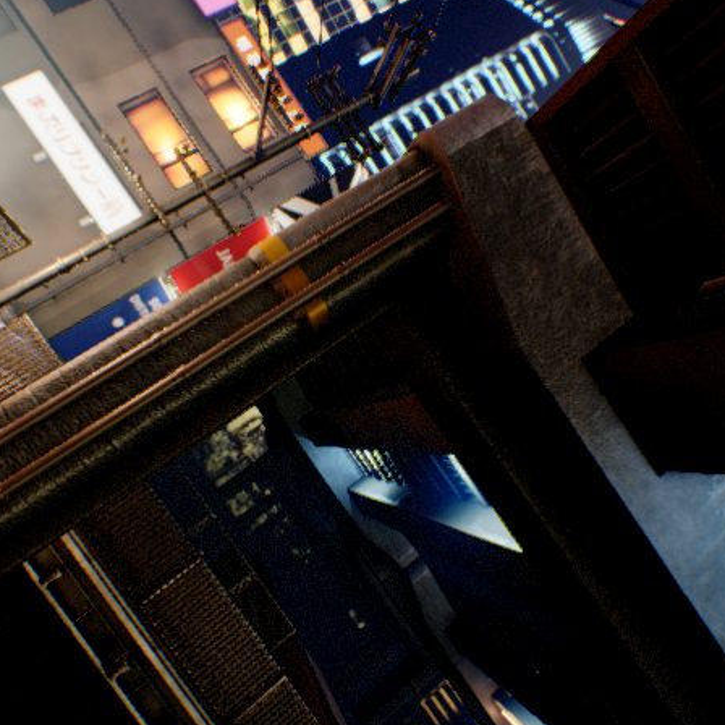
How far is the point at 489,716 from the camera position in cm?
3383

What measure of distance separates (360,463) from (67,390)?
26.4m

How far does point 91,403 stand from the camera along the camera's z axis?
258 inches

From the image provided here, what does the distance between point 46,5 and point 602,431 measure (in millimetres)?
22801

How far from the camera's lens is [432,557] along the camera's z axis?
1392 inches

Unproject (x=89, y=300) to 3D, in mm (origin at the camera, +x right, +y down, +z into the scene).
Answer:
(-9392, -2128, 17378)

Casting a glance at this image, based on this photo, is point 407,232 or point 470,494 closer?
point 407,232

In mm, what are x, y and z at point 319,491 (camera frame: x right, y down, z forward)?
(-2878, 8553, 33912)

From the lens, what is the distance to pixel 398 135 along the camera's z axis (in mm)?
53856

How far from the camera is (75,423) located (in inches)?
255

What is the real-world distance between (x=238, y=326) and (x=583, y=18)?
241 feet

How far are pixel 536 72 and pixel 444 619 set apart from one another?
5731 centimetres

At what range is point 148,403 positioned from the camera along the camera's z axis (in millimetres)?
6441

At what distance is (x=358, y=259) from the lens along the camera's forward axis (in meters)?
7.52

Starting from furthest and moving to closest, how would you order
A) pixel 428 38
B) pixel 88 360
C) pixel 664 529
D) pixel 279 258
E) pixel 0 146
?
pixel 0 146, pixel 428 38, pixel 664 529, pixel 279 258, pixel 88 360

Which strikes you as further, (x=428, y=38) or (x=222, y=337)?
(x=428, y=38)

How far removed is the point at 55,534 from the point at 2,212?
168 inches

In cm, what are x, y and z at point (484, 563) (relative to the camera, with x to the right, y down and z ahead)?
(426, 710, 1824)

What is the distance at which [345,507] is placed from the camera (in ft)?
108

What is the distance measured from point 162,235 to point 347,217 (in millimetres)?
12443

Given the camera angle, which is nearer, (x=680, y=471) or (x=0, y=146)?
(x=680, y=471)

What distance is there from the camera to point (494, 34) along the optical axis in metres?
59.0

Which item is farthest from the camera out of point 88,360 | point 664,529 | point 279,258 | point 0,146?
point 0,146
